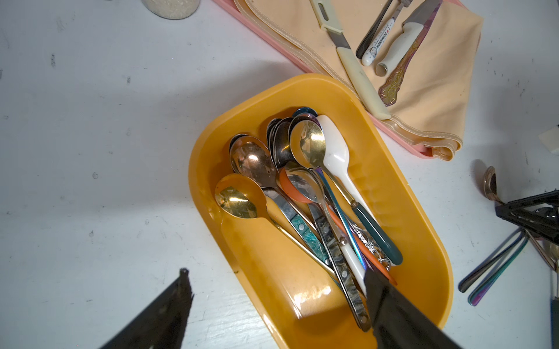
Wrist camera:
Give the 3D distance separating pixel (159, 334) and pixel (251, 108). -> It comes to 13.8 centimetres.
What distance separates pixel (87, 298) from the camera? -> I'd say 16.8 centimetres.
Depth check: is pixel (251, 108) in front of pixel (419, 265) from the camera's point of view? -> Yep.
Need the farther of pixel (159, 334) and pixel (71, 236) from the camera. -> Pixel (71, 236), I'd say.
